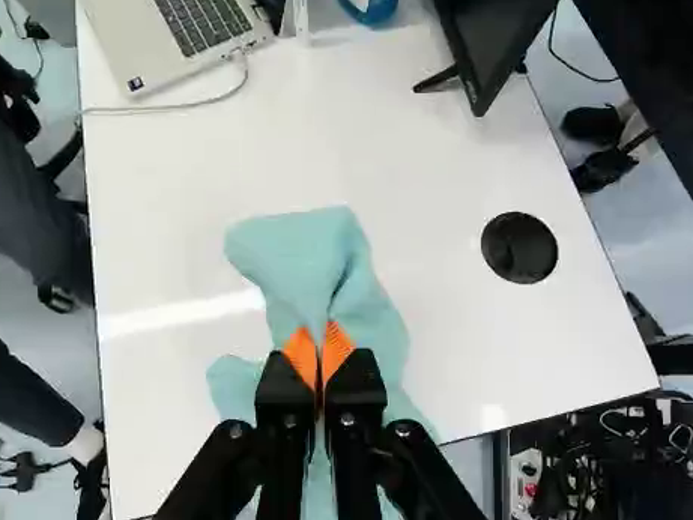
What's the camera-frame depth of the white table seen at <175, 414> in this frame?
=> About 14.3 in
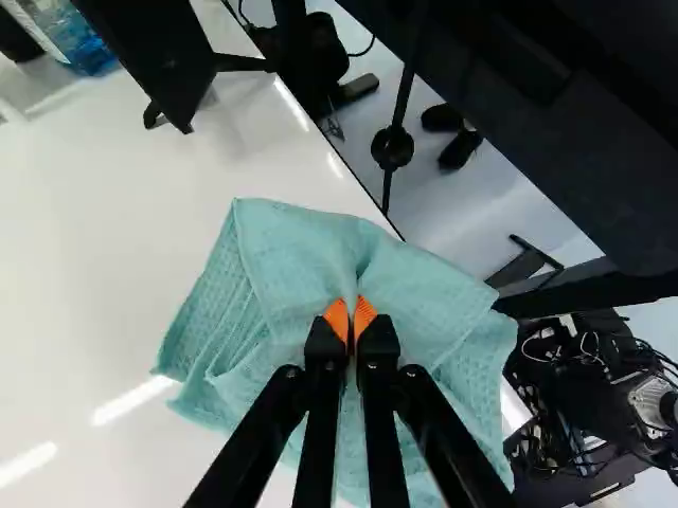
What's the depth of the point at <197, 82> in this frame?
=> About 8.2 in
